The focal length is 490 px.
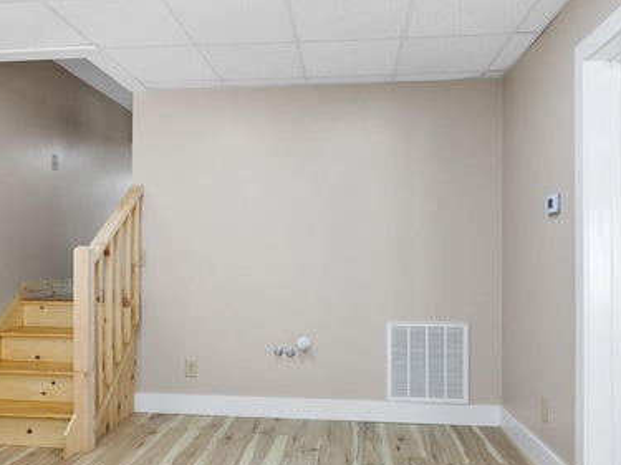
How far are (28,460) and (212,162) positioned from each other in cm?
217

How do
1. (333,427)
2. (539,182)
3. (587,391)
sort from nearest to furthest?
(587,391) → (539,182) → (333,427)

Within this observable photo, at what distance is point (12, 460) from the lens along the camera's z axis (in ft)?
8.37

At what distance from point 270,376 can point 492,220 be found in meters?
1.88

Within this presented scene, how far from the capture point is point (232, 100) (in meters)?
3.54

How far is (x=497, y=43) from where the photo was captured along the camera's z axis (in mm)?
2824

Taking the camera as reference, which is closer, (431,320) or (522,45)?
(522,45)

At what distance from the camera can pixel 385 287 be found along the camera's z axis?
3410 mm

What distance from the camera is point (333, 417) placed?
11.0 feet

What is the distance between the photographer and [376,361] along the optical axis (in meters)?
3.38

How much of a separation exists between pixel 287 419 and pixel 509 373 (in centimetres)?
150

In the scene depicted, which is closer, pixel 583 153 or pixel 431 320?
pixel 583 153

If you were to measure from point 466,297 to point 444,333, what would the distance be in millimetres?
291

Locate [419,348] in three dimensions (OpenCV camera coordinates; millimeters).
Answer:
(748, 803, 3359)

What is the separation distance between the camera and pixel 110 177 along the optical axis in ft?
16.5

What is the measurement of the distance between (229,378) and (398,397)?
1.19m

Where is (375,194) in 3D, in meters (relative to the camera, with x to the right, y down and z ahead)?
(0.45, -0.26, 3.45)

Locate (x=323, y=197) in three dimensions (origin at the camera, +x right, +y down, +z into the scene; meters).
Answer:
(0.09, -0.24, 3.47)

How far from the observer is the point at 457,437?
10.0 feet

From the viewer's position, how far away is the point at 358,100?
11.4 feet

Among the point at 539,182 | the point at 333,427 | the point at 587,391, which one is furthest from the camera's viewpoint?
the point at 333,427

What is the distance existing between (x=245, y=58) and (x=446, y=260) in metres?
1.87
